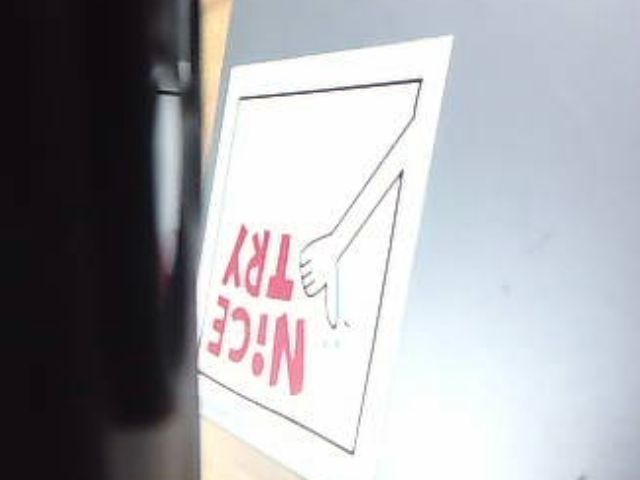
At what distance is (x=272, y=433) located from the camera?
0.688 ft

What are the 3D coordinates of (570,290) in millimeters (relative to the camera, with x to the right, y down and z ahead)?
(39, 8, 144)

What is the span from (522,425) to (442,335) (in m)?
0.02

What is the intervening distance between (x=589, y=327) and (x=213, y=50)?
8.05 inches

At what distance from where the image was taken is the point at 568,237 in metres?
0.15

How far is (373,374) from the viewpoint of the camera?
18.2 centimetres

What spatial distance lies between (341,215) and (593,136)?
2.57 inches

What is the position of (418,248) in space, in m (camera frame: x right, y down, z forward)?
(0.019, 0.002, 0.175)

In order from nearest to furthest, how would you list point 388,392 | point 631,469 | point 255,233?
point 631,469, point 388,392, point 255,233

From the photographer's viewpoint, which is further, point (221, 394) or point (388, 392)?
point (221, 394)

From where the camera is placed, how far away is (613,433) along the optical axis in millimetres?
134

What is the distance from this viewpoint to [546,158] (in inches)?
5.98

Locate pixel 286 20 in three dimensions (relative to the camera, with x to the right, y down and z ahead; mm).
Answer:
(-9, -55, 230)

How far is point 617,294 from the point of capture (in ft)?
0.45

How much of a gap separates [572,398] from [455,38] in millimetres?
72

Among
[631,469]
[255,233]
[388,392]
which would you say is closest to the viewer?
[631,469]

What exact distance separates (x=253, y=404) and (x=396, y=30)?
9.4 cm

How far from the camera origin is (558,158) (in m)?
0.15

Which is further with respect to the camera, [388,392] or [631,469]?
[388,392]

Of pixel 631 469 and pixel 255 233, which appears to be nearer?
pixel 631 469

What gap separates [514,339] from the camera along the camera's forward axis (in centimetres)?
15.2

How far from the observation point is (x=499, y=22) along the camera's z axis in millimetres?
166

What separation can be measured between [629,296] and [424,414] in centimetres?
4.7
